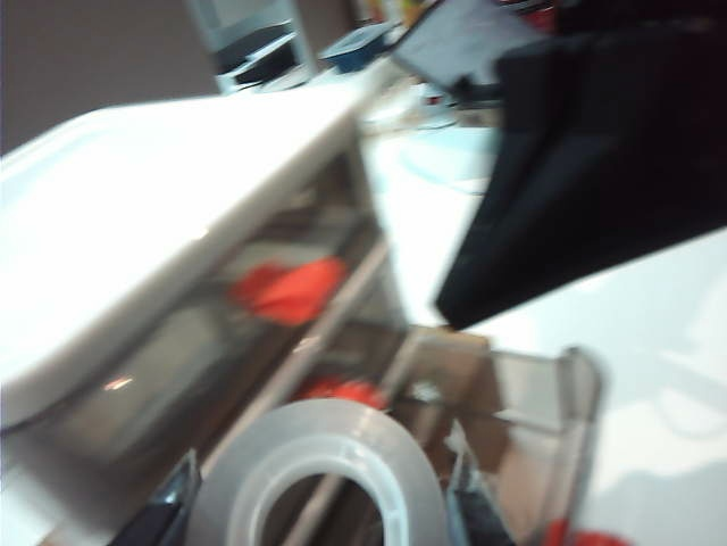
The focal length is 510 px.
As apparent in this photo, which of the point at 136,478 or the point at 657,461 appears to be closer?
the point at 136,478

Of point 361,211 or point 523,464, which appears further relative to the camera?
point 523,464

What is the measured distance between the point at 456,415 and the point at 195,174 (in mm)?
164

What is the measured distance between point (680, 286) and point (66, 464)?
0.40 metres

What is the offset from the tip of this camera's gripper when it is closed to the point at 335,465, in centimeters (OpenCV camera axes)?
(0.2, 0.0, 0.9)

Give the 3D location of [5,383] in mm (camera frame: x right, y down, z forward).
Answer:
(-70, 21, 98)

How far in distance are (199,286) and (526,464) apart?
246mm

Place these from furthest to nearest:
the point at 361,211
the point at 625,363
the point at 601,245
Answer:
1. the point at 625,363
2. the point at 361,211
3. the point at 601,245

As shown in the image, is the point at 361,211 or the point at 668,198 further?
the point at 361,211

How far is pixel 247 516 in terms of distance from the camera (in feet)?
0.31

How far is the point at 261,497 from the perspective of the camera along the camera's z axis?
0.326 ft

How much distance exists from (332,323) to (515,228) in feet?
0.23

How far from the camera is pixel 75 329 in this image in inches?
4.09

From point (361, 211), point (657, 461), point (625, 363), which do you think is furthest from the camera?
point (625, 363)

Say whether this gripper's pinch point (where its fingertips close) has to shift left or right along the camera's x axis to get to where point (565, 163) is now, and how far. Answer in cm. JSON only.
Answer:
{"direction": "right", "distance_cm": 5.7}

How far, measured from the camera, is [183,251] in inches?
4.76

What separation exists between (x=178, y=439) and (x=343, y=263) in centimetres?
7.5

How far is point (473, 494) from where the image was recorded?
0.285 feet

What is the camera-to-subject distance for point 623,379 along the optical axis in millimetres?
337

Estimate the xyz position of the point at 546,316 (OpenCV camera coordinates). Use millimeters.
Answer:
(134, 33, 399)

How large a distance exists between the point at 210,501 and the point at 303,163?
0.09 m

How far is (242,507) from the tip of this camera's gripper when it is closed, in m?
0.02

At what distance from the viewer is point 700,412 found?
1.002ft

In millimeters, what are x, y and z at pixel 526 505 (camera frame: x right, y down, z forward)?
(84, 127, 285)

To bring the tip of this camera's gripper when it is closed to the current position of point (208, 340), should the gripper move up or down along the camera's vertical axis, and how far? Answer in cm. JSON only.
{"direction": "up", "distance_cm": 2.1}

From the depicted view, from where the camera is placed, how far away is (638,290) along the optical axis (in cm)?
39.2

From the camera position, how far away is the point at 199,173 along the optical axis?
154mm
